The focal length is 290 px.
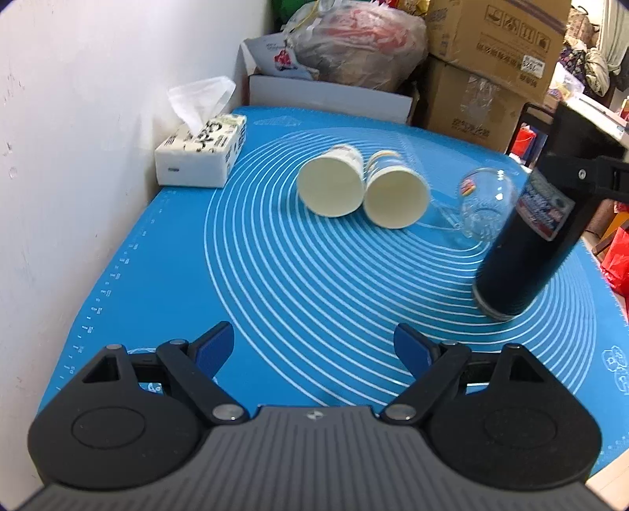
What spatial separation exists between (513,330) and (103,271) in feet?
1.287

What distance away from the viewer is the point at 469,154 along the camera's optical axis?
1.741 ft

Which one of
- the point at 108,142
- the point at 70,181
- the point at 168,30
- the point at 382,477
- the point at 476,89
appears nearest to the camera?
the point at 382,477

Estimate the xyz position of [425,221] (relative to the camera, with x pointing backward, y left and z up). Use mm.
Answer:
(-331, -129, 41)

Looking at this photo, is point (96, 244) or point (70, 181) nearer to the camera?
point (70, 181)

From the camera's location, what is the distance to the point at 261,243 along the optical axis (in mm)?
273

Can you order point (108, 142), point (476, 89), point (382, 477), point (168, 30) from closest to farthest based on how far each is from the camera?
point (382, 477) < point (108, 142) < point (168, 30) < point (476, 89)

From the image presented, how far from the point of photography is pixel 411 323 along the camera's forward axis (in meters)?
0.227

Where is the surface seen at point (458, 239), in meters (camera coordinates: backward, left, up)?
(-0.315, -0.166, 0.020)

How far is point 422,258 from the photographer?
28.5 cm

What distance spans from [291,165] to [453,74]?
49.3 centimetres

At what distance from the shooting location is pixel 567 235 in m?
0.153

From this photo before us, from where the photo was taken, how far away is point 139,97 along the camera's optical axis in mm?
247

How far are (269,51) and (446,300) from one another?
56.1 centimetres

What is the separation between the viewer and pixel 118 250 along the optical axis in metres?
0.244

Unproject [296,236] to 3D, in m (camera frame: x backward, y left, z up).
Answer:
(-0.285, 0.019, 0.019)

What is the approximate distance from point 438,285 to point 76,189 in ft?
1.135

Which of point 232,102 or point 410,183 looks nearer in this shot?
point 410,183

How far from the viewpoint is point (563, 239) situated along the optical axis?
0.513 feet

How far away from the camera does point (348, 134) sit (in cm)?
50.0

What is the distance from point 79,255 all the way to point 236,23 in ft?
1.691

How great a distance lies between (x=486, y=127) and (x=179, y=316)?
0.765m

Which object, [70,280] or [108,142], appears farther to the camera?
[108,142]
